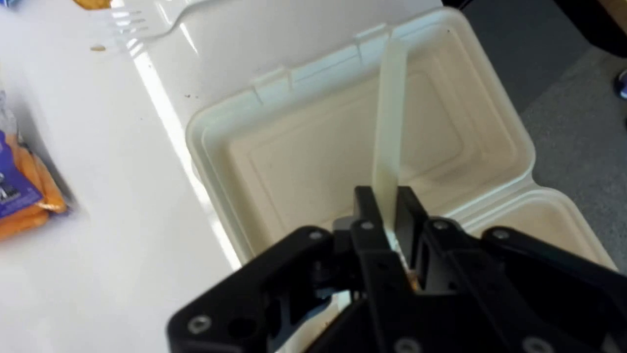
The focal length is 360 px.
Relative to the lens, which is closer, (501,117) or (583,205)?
(501,117)

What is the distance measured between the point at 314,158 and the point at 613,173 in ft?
4.845

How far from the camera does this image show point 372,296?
0.085 metres

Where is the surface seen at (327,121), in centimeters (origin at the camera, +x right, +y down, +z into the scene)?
(1.1, -4.4, 29.0)

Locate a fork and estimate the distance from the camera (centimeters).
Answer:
[153,19], 28.2 centimeters

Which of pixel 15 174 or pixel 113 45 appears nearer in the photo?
pixel 15 174

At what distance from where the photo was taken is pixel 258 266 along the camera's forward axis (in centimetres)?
10.4

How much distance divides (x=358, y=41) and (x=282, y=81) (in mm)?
65

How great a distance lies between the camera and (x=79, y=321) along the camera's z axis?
26.6 cm

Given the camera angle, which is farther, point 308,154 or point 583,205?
point 583,205

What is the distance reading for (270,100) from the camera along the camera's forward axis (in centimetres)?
27.3

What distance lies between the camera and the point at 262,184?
282mm

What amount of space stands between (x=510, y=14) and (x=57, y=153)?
1.489m

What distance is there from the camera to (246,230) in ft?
0.858

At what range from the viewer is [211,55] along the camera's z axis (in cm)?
28.5

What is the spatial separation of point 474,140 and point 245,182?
0.621ft

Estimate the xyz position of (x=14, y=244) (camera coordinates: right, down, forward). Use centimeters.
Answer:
(-21.8, 5.0, 26.5)

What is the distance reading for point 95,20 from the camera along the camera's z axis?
0.278 metres
